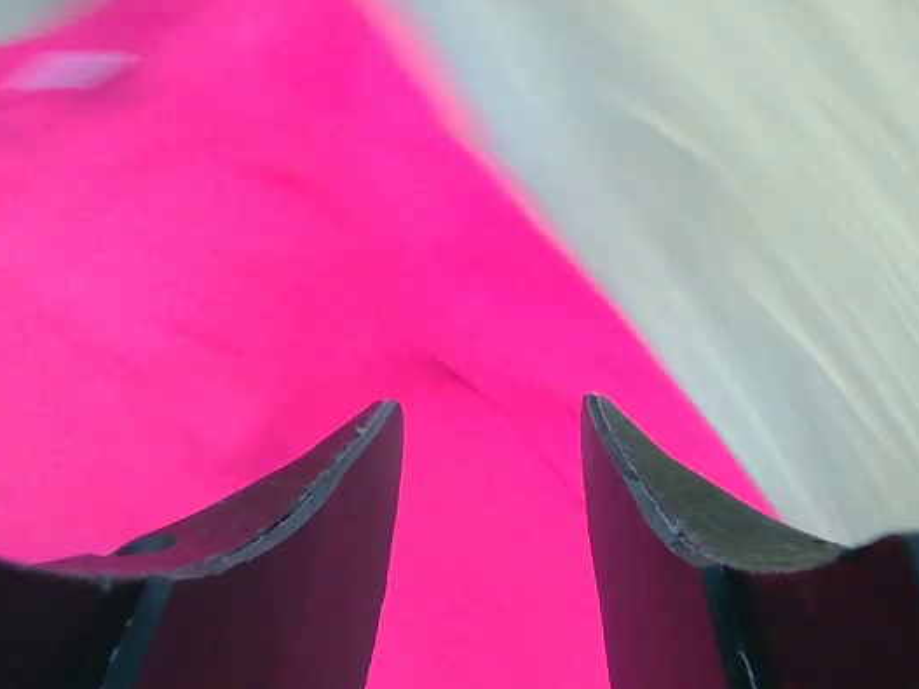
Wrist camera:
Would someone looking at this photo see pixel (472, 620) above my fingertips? no
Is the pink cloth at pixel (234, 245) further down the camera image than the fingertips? no
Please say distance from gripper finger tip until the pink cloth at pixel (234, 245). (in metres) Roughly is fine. 0.22
